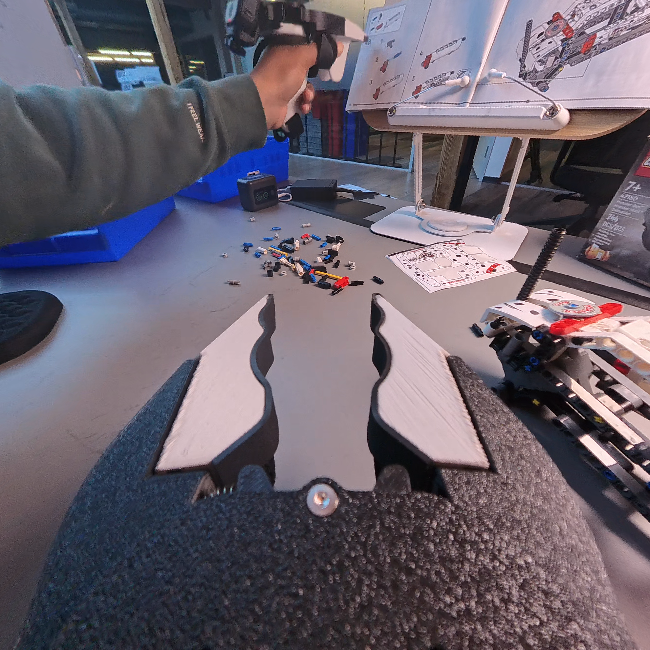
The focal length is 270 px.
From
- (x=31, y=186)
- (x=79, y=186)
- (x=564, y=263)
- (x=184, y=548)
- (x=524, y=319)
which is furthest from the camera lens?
(x=564, y=263)

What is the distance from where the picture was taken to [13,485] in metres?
0.175

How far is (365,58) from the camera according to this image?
407 millimetres

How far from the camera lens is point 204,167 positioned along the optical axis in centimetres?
33.4

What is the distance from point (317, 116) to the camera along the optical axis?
15.035ft

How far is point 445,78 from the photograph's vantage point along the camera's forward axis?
0.346 metres

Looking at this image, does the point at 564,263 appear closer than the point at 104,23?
Yes

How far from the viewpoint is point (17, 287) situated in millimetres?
370

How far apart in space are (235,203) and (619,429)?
0.693 metres

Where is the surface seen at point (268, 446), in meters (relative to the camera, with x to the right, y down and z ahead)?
(-0.015, 0.033, 0.073)

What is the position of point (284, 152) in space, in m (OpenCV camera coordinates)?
(-0.108, -0.466, 0.737)

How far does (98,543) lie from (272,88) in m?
0.455

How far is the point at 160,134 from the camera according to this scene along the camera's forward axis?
0.290 metres

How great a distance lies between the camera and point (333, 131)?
4.523 m

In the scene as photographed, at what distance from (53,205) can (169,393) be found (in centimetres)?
30.2

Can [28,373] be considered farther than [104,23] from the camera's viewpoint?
No

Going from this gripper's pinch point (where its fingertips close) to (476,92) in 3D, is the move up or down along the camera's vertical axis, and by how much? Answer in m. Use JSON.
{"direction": "up", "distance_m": 0.267}

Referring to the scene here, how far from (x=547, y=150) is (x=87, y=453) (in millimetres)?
4999

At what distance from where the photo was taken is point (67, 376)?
245 millimetres

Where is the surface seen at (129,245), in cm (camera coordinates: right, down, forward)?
(-32.0, -13.1, 44.6)

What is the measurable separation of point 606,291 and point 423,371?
1.243 feet

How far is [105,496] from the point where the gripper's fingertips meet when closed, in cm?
11.8

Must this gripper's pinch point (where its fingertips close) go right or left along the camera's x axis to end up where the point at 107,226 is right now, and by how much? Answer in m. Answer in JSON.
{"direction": "left", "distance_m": 0.309}

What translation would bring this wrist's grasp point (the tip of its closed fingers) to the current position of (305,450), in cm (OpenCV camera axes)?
(-1.3, 10.0, 3.5)

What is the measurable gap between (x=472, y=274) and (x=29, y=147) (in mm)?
461

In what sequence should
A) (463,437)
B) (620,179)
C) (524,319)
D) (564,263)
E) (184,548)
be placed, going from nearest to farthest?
(184,548) → (463,437) → (524,319) → (564,263) → (620,179)
